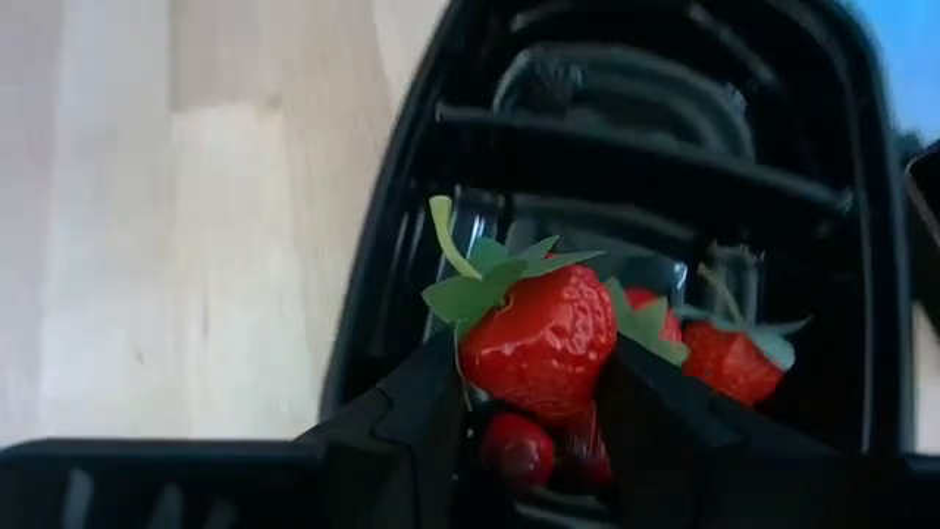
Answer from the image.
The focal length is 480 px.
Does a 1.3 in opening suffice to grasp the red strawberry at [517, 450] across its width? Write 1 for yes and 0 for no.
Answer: 1
